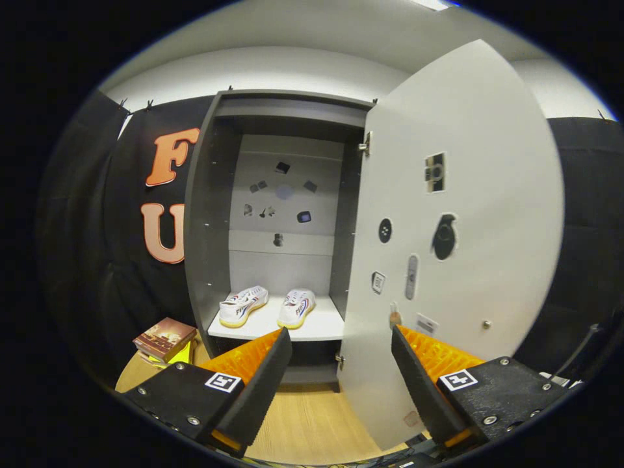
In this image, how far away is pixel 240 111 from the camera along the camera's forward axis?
0.354 m

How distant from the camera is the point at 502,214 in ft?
0.361

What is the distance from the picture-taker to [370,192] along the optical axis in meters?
0.355

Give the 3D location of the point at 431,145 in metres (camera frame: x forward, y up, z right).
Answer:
(0.193, 0.117, 0.130)

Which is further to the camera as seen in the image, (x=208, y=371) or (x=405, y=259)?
(x=405, y=259)

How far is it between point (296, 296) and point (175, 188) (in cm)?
71.5

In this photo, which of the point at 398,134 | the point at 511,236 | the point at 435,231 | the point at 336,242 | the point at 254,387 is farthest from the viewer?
the point at 336,242

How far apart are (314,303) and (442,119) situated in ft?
1.977

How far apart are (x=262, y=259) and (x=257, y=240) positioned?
72mm

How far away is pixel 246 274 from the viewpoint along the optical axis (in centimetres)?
68.4

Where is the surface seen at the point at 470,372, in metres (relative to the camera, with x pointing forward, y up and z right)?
(0.052, -0.068, 0.065)

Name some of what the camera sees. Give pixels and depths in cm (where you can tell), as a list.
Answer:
- open door (474, 195): 13.8 cm
- wood floor (312, 422)
- shoe cabinet (208, 214): 45.7 cm
- white shelf (325, 325): 50.1 cm

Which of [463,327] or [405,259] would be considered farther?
[405,259]

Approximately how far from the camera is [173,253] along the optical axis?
78.4 centimetres

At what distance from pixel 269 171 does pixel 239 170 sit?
101mm

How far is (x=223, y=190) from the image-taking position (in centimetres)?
55.8

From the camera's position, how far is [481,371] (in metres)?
0.049

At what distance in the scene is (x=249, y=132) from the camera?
1.963 feet
